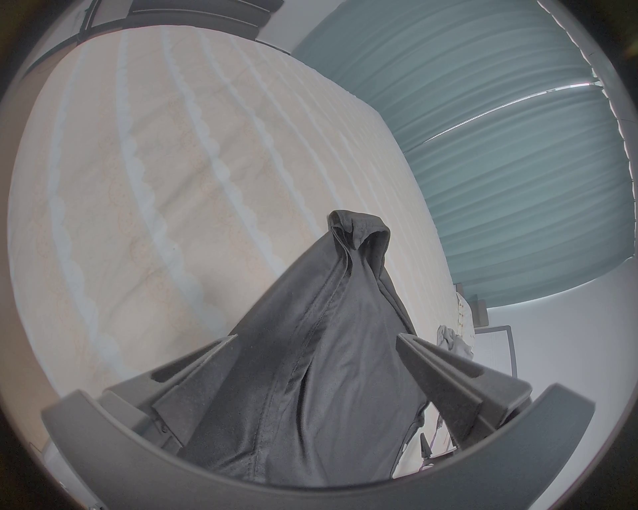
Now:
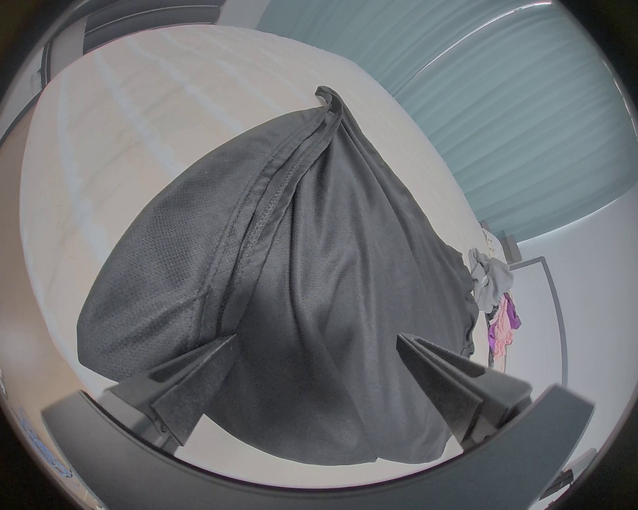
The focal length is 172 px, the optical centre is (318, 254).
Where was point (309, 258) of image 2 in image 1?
[316, 391]
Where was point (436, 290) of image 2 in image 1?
[401, 381]
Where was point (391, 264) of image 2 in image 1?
[371, 375]
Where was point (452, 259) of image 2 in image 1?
hidden
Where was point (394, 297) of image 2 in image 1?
[367, 399]
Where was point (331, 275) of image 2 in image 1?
[328, 399]
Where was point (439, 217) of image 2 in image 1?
[420, 305]
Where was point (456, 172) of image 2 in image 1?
[445, 235]
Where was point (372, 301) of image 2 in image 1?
[351, 408]
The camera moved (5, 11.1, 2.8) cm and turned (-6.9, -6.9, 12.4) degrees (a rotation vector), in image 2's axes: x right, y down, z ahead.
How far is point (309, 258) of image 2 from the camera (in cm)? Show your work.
Same point in image 1: (316, 391)
Lens distortion: too large to triangulate
Estimated depth ≈ 12.7 cm
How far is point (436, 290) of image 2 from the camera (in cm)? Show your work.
Same point in image 1: (401, 381)
Lens distortion: too large to triangulate
Estimated depth ≈ 23.4 cm
